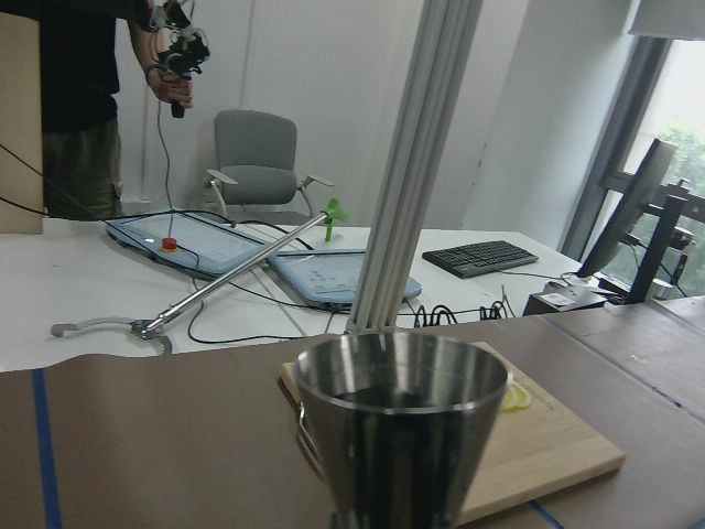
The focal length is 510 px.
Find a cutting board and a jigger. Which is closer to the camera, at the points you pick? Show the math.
Cutting board: at (542, 451), depth ≈ 55.1 cm
Jigger: at (390, 432), depth ≈ 20.4 cm
Compare the depths: 20.4 < 55.1
Closer: jigger
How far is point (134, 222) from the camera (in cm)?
109.9
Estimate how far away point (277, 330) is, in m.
0.890
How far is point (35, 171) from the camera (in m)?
0.968
